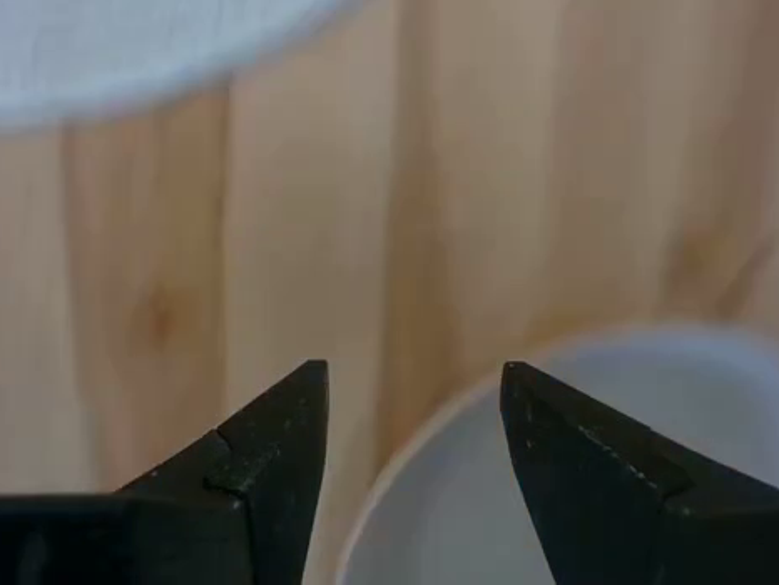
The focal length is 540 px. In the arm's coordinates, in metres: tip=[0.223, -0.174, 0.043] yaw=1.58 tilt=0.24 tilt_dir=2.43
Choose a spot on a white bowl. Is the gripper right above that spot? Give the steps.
White bowl: pixel (709, 383)
Going straight down, the gripper lands at: (374, 324)
Error right in the image ≈ 0.115 m
Error up in the image ≈ -0.025 m
Image right, in the arm's axes = (cos(yaw), sin(yaw)) = (cos(1.58), sin(1.58)) = (-0.009, 1.000)
Image up, in the arm's axes = (-sin(yaw), cos(yaw)) = (-1.000, -0.009)
Move = error right × image right + error up × image up = 0.115 × (-0.009, 1.000) + (-0.025) × (-1.000, -0.009) = (0.024, 0.115) m
Target = tip + move = (0.223, -0.174) + (0.024, 0.115) = (0.247, -0.059) m
Distance to move = √(0.024² + 0.115²) = 0.117 m
Lined up (within 0.02 m)? 0.117 ≥ 0.02, so no
